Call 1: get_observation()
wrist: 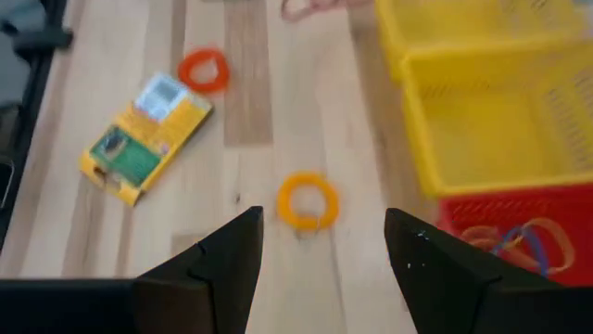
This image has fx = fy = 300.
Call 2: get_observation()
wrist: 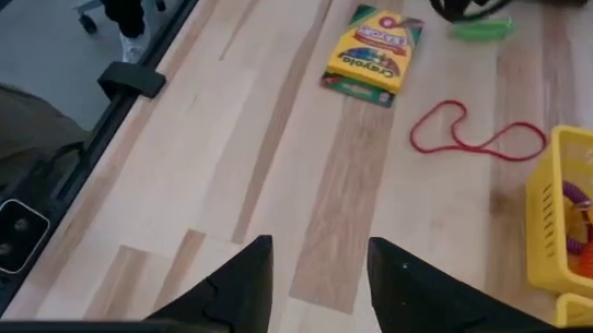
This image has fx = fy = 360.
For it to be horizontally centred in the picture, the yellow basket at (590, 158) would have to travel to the left.
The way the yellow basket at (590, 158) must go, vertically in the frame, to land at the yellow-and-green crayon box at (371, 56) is up.
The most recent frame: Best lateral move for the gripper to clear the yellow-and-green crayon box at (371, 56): left.
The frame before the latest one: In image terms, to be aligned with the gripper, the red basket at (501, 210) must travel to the left.
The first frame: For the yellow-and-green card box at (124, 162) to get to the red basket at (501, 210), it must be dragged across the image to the right.
